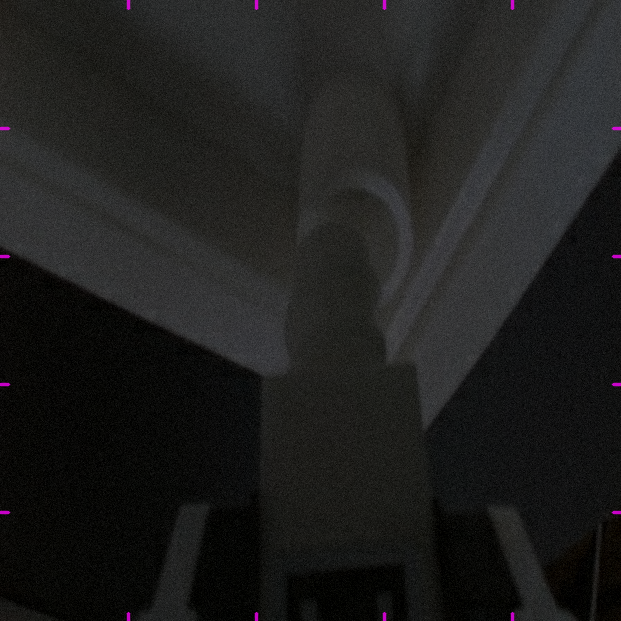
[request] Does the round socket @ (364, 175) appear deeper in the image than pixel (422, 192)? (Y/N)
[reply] N
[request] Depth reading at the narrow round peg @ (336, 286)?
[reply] Roughly 3.5 inches from the viewpoint.
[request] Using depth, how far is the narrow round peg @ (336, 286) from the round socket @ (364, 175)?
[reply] approx 1.1 inches
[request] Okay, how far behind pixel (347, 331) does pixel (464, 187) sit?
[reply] About 1.2 inches.
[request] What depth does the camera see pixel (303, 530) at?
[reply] The camera is 2.9 inches from pixel (303, 530).
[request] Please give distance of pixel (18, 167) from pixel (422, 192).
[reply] I'd say 4.5 inches.
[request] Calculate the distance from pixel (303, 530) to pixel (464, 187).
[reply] Close to 2.8 inches.
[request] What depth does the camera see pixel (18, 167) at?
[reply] 4.7 inches from the camera.
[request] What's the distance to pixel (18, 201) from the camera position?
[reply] Roughly 4.8 inches.
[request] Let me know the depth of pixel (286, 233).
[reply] Maybe 5.6 inches.
